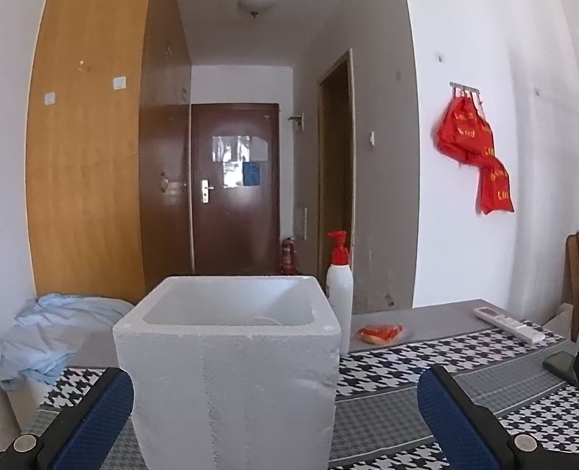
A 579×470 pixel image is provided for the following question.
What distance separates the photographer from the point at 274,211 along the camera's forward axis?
4.040 meters

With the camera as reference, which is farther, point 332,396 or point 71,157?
point 71,157

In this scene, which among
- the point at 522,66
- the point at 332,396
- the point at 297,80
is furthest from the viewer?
the point at 297,80

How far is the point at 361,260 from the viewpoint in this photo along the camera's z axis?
220.0cm

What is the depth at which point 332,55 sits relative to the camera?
8.364 ft

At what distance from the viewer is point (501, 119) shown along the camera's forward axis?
1.572 meters

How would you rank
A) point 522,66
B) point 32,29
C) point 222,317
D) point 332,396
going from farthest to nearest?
point 522,66, point 32,29, point 222,317, point 332,396

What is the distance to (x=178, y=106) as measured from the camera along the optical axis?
2637mm

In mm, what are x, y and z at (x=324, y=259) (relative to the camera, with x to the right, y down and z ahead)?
(319, 217, 3078)

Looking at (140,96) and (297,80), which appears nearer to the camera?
(140,96)

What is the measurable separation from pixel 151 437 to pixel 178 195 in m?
2.680

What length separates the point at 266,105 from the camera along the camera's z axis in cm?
386.7

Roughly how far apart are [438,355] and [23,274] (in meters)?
1.608

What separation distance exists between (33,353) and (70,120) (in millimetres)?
1008

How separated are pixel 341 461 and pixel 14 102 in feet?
5.599

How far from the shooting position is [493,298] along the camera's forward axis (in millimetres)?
1703

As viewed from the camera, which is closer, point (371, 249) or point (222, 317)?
point (222, 317)

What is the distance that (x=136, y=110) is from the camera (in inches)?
52.31

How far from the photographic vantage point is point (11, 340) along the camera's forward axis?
3.068 ft

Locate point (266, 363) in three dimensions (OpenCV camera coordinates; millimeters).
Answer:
(-16, 94, 238)

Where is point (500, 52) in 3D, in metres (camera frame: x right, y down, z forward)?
(1.233, -1.099, 1.530)

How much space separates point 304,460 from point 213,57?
3.977 meters

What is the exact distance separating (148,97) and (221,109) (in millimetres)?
2404
